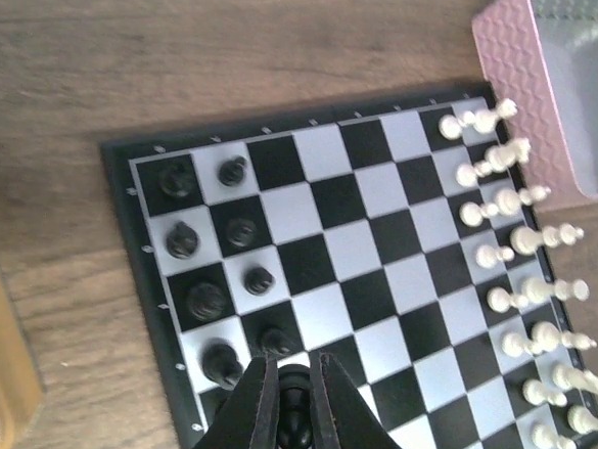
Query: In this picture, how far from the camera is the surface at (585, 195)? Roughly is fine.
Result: 11 in
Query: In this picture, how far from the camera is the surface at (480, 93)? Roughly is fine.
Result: 12 in
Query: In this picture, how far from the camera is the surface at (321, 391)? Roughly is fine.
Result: 3 in
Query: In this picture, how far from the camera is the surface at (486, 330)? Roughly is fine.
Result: 11 in
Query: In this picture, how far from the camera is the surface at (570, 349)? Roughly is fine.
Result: 12 in
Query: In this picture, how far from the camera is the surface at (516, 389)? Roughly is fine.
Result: 11 in
